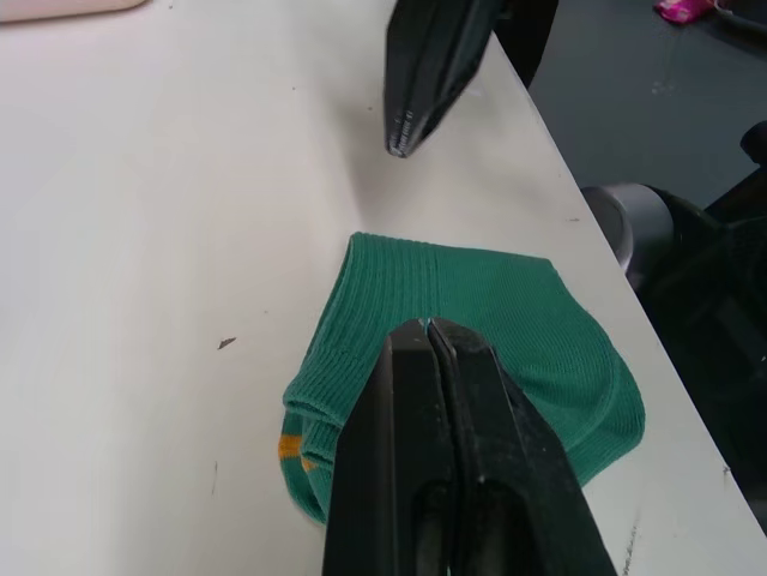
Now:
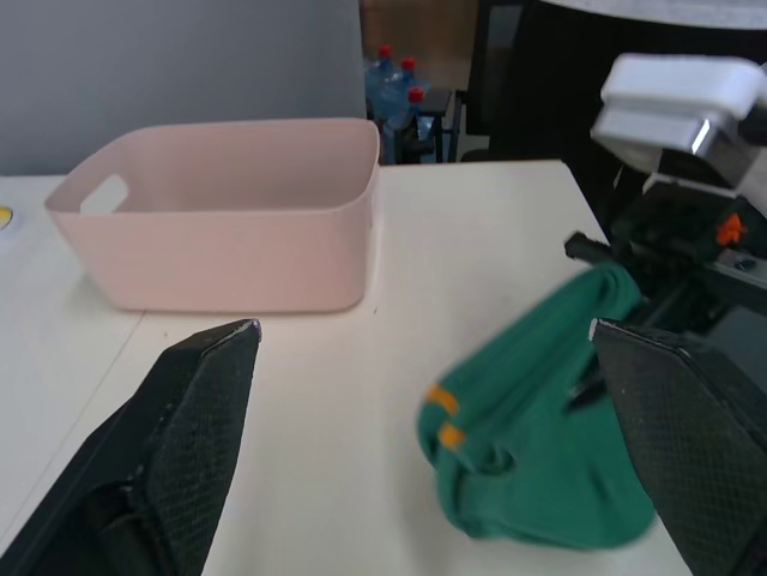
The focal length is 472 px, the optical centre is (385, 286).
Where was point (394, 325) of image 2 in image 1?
[195, 37]
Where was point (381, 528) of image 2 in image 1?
[175, 196]
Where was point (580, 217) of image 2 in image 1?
out of view
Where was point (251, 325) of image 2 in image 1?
on the gripper
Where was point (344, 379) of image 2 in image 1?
[137, 90]
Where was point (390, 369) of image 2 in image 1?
[188, 73]
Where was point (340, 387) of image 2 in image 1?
[133, 96]
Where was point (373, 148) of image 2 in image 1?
out of view
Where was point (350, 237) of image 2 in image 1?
out of view
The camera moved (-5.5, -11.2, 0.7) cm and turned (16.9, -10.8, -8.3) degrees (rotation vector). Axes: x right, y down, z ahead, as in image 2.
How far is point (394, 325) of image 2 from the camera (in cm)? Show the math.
Match in image 1: (195, 37)
Lens distortion: small
Without the rotation = (195, 37) rotated by (-16.9, 10.8, 8.3) degrees = (329, 187)
Shift in y = 187 - 325 = -138 px
Pixels from centre = 187 - 286 = -99 px
Depth = (focal length × move down - pixels from centre × move ahead) / shift = (472 × (-11.2) - (-99) × 0.7) / (-138) = (-5286.4 - (-69.3)) / (-138) = -5217.1 / (-138) = 37.8 cm
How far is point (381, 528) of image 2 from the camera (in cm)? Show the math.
Match in image 1: (175, 196)
Lens distortion: small
Without the rotation = (175, 196) rotated by (-16.9, 10.8, 8.3) degrees = (282, 317)
Shift in y = 317 - 528 = -211 px
Pixels from centre = 317 - 286 = 31 px
Depth = (focal length × move down - pixels from centre × move ahead) / shift = (472 × (-11.2) - 31 × 0.7) / (-211) = (-5286.4 - 21.7) / (-211) = -5308.1 / (-211) = 25.2 cm
